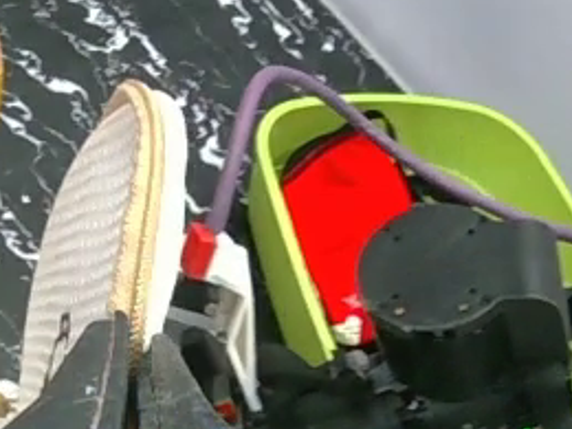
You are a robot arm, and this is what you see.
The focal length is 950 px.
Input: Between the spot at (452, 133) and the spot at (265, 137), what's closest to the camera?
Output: the spot at (265, 137)
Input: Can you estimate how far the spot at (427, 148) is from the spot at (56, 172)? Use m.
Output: 0.316 m
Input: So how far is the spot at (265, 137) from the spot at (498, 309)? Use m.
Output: 0.398 m
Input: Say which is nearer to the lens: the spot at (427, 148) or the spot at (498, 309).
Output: the spot at (498, 309)
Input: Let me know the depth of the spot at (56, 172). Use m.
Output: 0.709 m
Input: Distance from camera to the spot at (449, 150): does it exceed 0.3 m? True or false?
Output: true
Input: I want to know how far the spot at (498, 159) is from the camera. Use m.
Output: 0.848 m
